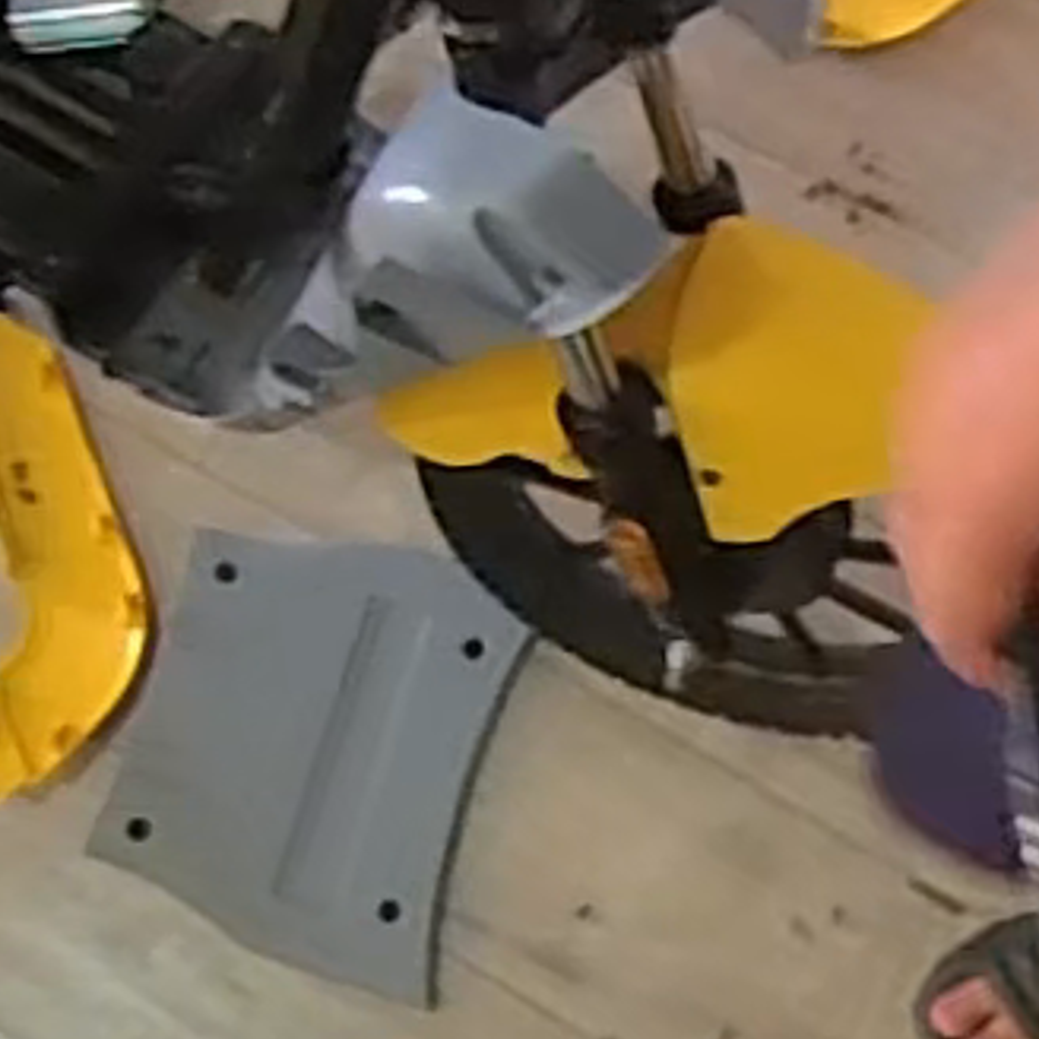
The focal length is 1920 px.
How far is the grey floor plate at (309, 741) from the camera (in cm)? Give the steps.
Edges: (396, 544), (269, 960)
True size ~ 30.0 cm
Size in pixels = sqrt((396 - 269)**2 + (960 - 544)**2) = 435 px
Depth = focal length * true size / size in pixels = 1920 * 30.0 / 435 = 132.4 cm
